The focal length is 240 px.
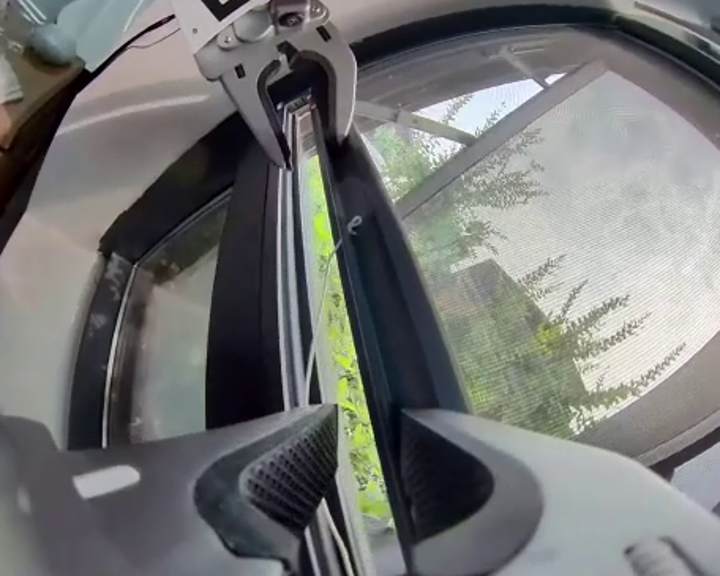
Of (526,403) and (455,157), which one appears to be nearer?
(526,403)

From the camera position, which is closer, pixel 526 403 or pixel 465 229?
pixel 526 403

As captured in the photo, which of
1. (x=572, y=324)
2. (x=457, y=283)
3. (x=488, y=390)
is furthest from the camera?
(x=457, y=283)

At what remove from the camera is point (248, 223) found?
8.62 inches

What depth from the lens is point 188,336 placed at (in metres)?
0.626

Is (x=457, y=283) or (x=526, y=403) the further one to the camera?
(x=457, y=283)

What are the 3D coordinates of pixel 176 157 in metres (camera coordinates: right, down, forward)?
(-0.377, -0.267, 0.386)

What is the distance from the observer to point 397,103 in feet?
1.268

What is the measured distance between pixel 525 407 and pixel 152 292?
1.031 meters

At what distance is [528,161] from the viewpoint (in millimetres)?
396

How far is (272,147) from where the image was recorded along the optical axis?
0.183 m

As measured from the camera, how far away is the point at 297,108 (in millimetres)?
326

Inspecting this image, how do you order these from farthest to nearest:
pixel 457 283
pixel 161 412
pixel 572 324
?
pixel 161 412 > pixel 457 283 > pixel 572 324

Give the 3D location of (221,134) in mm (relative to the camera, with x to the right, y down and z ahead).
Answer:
(-266, -293, 378)

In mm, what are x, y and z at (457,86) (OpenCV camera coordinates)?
(189, -401, 369)

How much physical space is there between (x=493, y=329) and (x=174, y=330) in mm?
849

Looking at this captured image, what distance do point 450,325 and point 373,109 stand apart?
0.445 metres

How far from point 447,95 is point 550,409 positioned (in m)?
0.610

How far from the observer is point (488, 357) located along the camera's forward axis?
393 millimetres

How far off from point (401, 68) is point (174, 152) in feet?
1.494

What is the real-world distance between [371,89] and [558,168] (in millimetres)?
379

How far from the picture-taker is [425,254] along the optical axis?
0.534 metres

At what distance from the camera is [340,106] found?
0.177m
